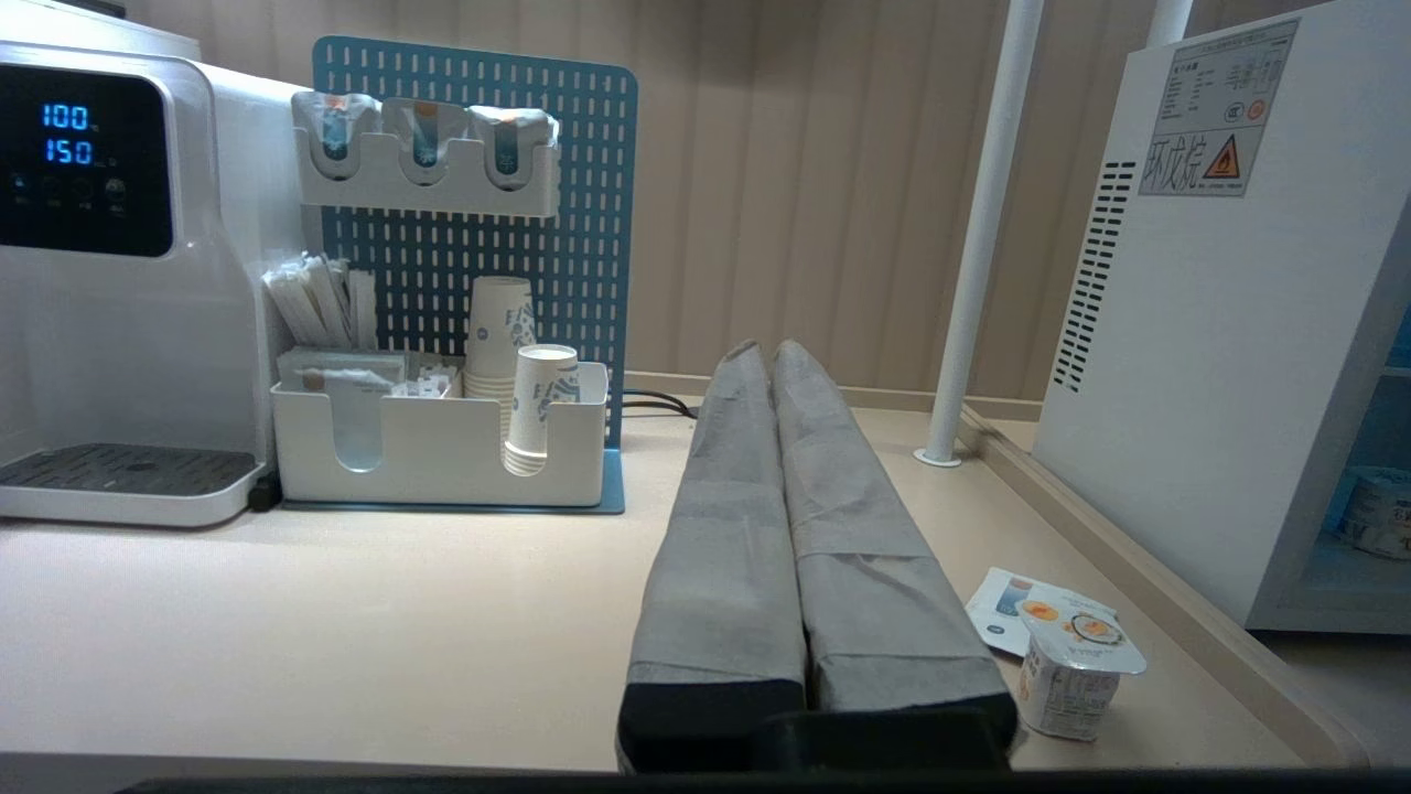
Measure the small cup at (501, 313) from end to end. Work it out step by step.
True size ≈ 9.5 cm
Endpoints: (501, 276), (501, 379)
Size in the image = 379 - 276 = 103 px
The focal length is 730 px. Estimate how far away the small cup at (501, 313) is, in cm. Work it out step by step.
Distance = focal length * true size / size in the image = 730 * 9.5 / 103 = 67.3 cm
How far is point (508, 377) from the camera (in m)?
0.675
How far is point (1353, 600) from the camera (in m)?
0.549
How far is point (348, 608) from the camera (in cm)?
49.5
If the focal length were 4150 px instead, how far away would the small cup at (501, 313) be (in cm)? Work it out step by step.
Distance = focal length * true size / size in the image = 4150 * 9.5 / 103 = 382.8 cm
